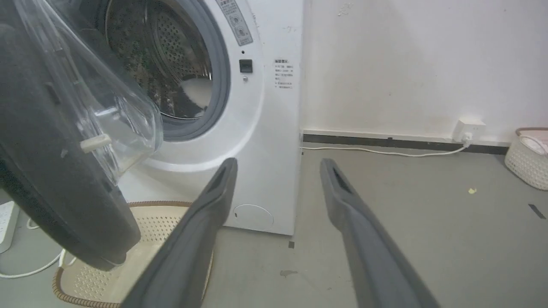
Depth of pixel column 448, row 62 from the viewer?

Looks like 0.738 m.

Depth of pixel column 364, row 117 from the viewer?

Looks like 0.910 m.

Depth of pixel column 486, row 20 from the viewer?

Looks like 0.644 m.

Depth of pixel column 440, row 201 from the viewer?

Looks like 0.700 m.

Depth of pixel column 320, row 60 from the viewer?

Looks like 0.811 m.

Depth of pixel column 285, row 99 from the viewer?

Looks like 0.361 m.

